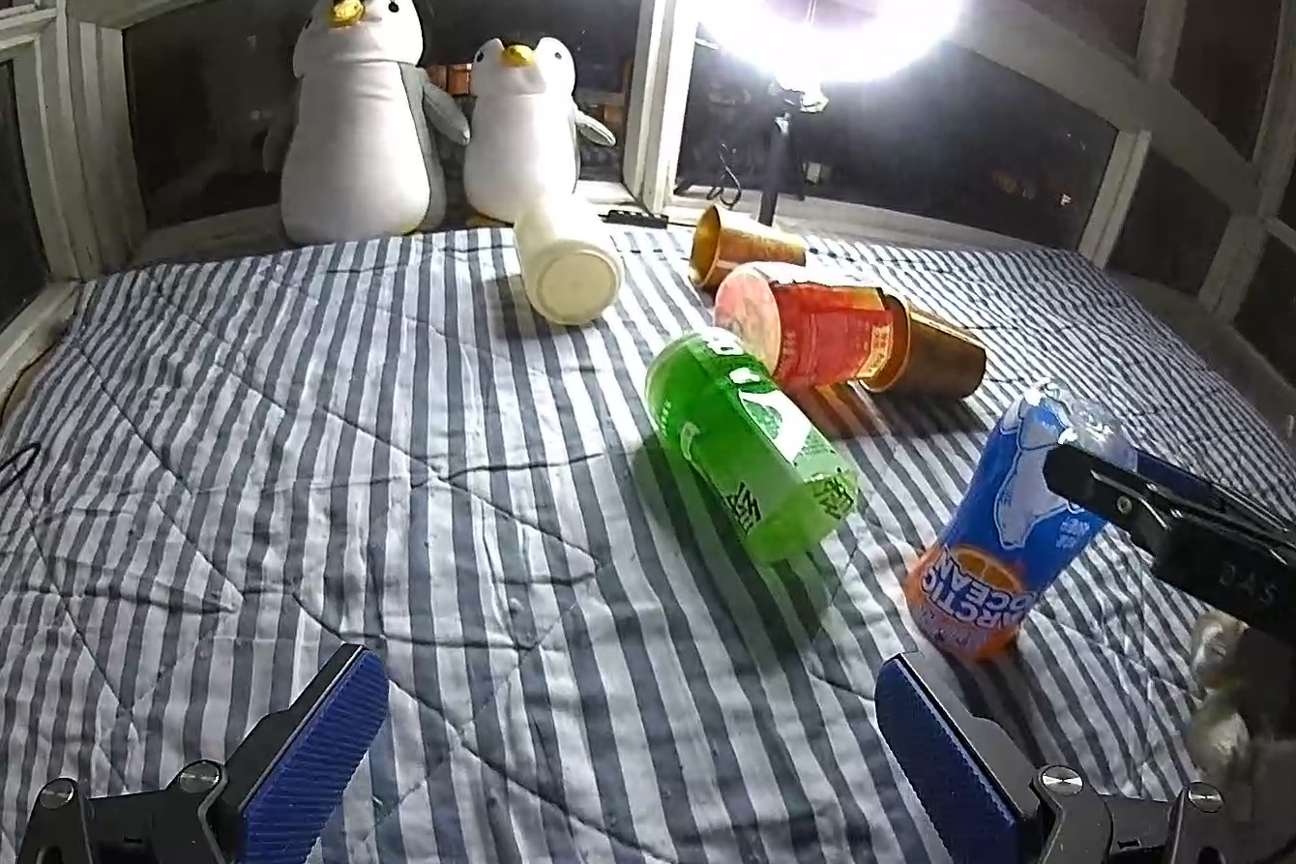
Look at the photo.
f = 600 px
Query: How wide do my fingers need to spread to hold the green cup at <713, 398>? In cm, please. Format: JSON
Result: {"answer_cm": 6}
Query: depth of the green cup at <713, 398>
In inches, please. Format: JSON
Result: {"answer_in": 11}
